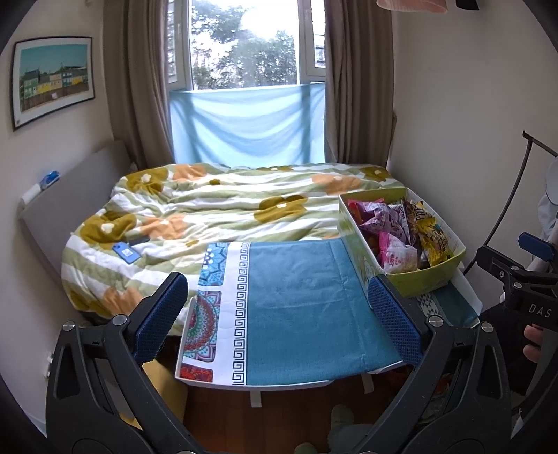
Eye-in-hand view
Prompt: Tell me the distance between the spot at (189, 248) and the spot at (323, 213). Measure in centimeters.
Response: ~61.1 centimeters.

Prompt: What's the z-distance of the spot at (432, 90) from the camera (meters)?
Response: ~0.854 meters.

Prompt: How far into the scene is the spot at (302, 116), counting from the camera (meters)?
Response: ~1.535 meters.

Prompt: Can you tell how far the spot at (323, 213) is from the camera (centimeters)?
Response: ~98.1 centimeters.

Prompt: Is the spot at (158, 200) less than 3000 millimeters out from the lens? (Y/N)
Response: Y.

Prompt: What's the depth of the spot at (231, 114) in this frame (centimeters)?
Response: ~147.1 centimeters.

